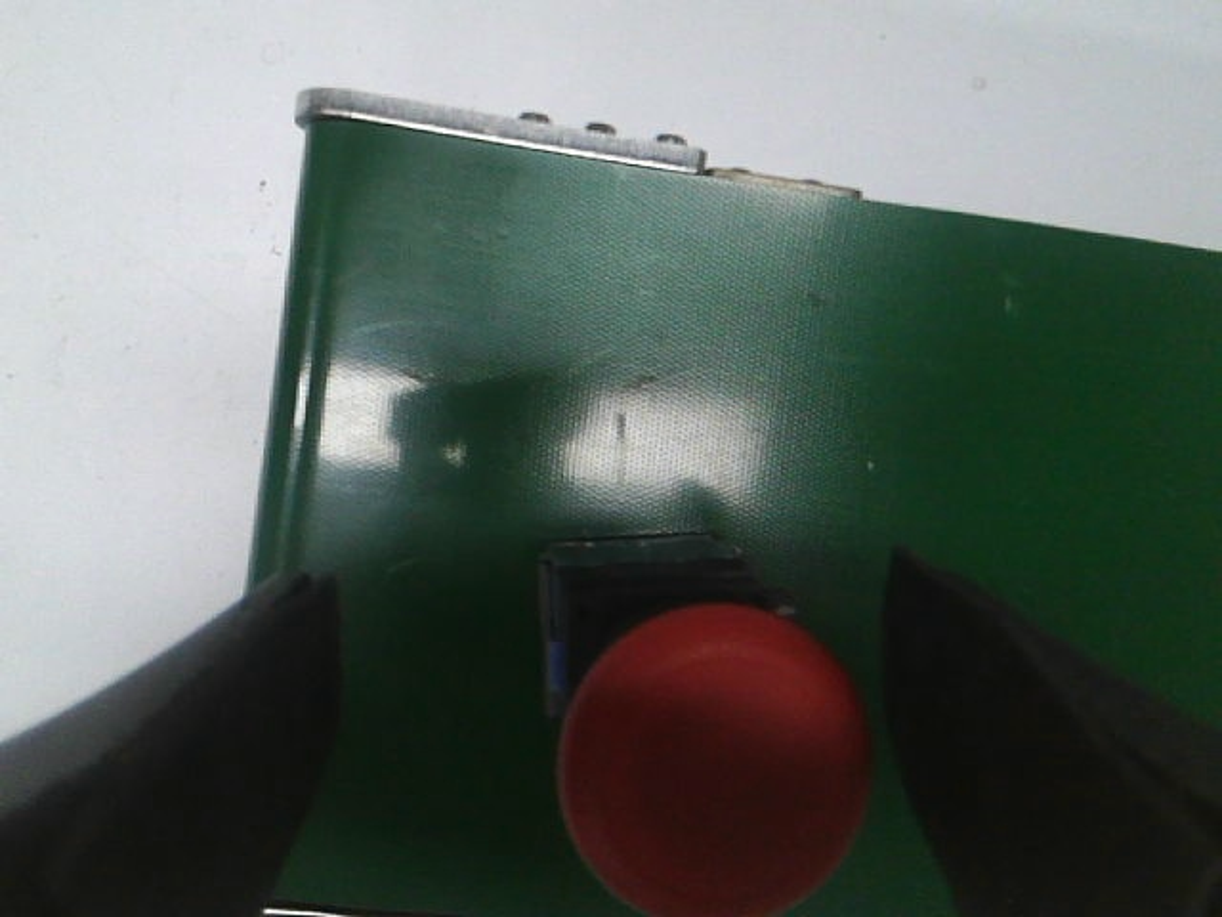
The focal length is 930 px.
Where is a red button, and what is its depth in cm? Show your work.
Pixel: (715, 744)
Edges: (560, 760), (867, 760)
Size in the image = 867 - 560 = 307 px
Physical size ~ 3.6 cm
Distance from the camera = focal length * physical size / size in the image = 930 * 3.6 / 307 = 10.9 cm
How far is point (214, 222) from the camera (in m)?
0.246
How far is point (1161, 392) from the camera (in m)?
0.195
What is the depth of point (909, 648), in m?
0.113
